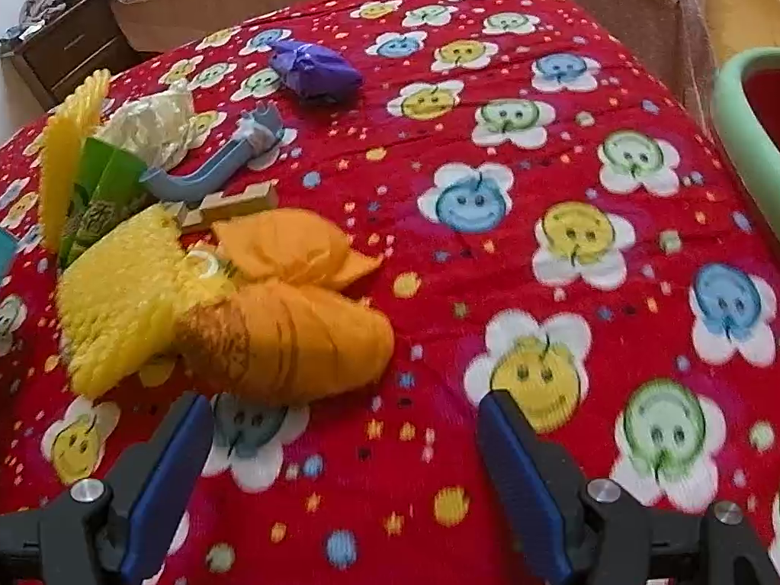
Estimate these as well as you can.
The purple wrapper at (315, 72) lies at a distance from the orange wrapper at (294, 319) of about 6 in.
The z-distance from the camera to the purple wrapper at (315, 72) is 9 in.
